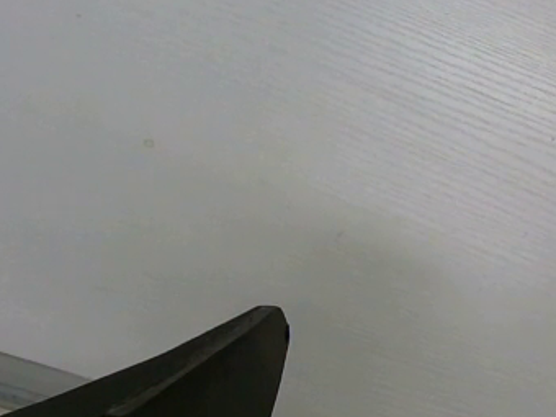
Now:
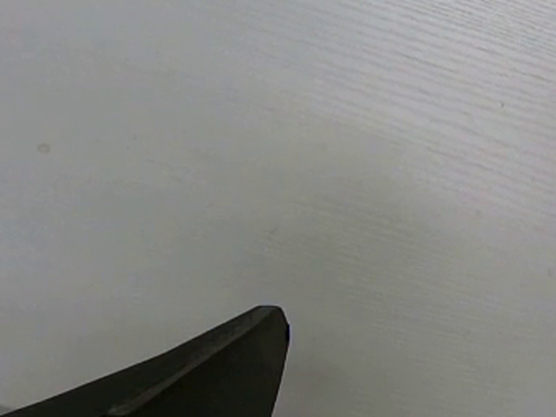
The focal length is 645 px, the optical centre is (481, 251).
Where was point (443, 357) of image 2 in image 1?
[483, 364]
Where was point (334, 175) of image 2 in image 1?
[399, 188]
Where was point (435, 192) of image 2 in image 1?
[487, 211]
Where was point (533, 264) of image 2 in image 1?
out of view
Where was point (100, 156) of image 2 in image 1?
[195, 154]
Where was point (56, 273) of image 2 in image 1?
[141, 257]
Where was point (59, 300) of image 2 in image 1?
[140, 281]
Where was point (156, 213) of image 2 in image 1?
[237, 209]
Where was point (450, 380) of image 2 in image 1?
[487, 387]
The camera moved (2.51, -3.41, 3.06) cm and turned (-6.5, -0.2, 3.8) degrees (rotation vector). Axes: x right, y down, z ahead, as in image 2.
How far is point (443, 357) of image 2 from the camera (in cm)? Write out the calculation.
Match in image 1: (483, 364)
Lens distortion: small
With the camera's turn undone = (483, 364) rotated by (6.5, 0.2, -3.8) degrees = (490, 289)
Parallax in y = 289 - 357 = -68 px
Pixels from centre = 289 - 251 = 38 px
Depth = (focal length * move down - pixels from centre * move ahead) / parallax = (645 * (-3.41) - 38 * 3.06) / (-68) = (-2199.45 - 116.28) / (-68) = -2315.73 / (-68) = 34.1 cm
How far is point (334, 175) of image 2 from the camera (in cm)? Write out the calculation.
Match in image 1: (399, 188)
Lens distortion: small
With the camera's turn undone = (399, 188) rotated by (6.5, 0.2, -3.8) degrees = (393, 119)
Parallax in x = 393 - 334 = 59 px
Pixels from centre = 393 - 481 = -88 px
Depth = (focal length * move right - pixels from centre * move ahead) / parallax = (645 * 2.51 - (-88) * 3.06) / 59 = (1618.95 - (-269.28)) / 59 = 1888.23 / 59 = 32.0 cm
